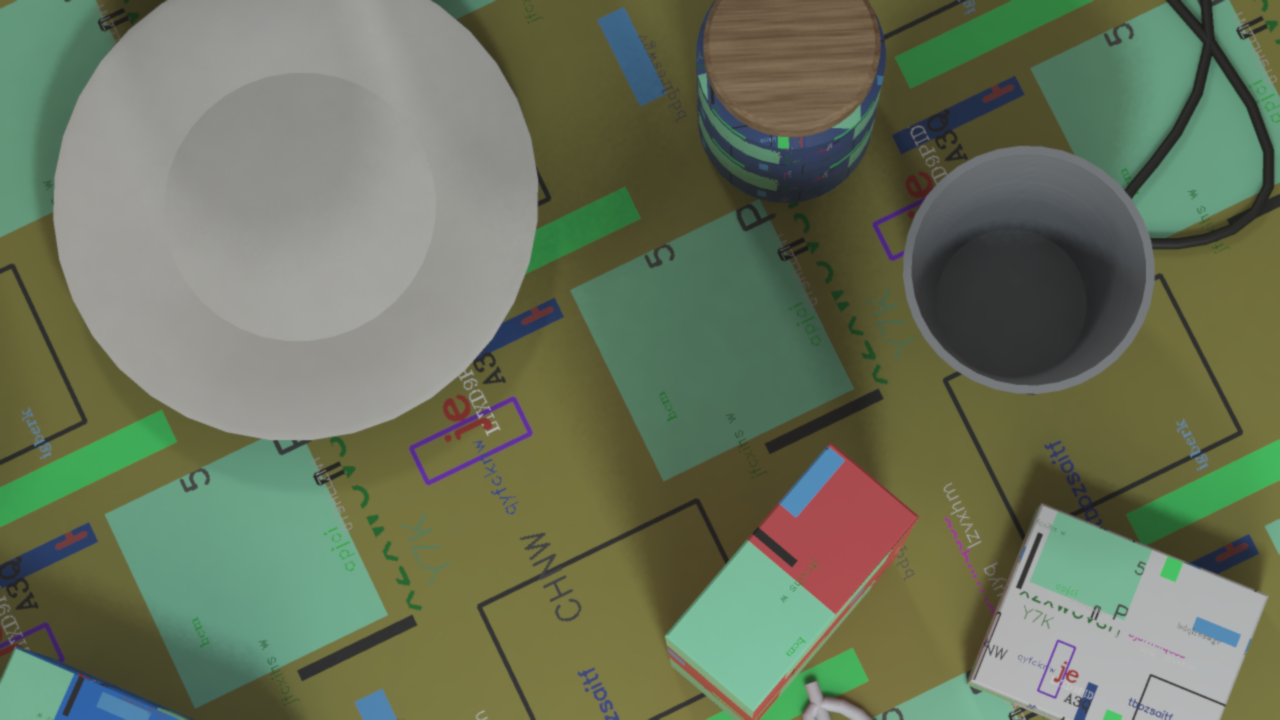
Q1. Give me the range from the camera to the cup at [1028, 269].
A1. 1.40 meters

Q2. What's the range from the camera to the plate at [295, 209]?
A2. 1.41 meters

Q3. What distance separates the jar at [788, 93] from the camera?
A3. 1.28 meters

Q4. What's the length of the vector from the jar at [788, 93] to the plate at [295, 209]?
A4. 0.23 meters

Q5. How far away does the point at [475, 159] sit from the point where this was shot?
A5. 1.41 meters

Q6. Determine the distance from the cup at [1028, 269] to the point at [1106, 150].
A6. 0.06 meters

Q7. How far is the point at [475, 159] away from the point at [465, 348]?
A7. 0.07 meters

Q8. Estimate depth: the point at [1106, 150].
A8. 1.41 meters

